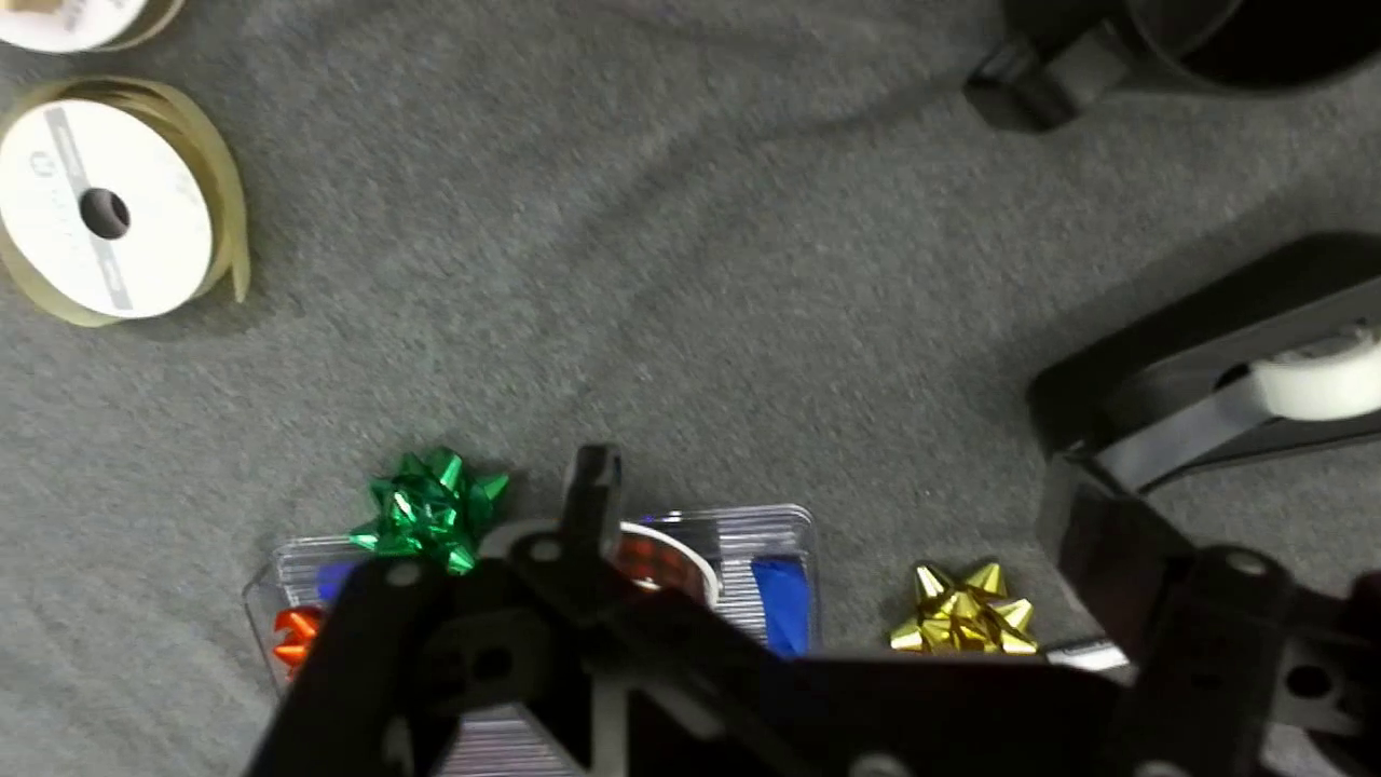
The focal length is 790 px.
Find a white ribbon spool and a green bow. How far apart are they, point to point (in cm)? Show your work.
White ribbon spool: pixel (163, 216), depth ≈ 30.3 cm
Green bow: pixel (431, 510), depth ≈ 33.8 cm
Difference across the image ≈ 14.9 cm
Depth difference = 33.8 - 30.3 = 3.5 cm
Straight-line distance = sqrt(difference across the image^2 + depth difference^2) = sqrt(14.9^2 + 3.5^2) = 15.3 cm
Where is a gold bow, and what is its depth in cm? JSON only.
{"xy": [964, 615], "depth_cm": 35.5}
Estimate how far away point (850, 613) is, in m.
0.38
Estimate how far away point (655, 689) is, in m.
0.09
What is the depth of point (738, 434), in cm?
34.8
